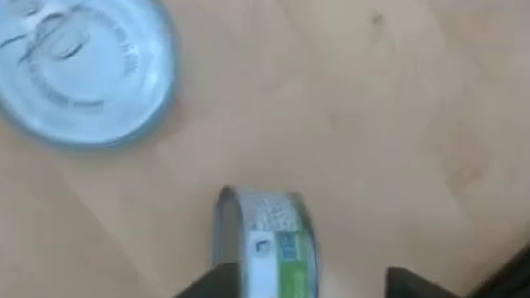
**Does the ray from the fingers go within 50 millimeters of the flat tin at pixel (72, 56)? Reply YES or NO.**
NO

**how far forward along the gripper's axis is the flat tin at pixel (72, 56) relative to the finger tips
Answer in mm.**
102

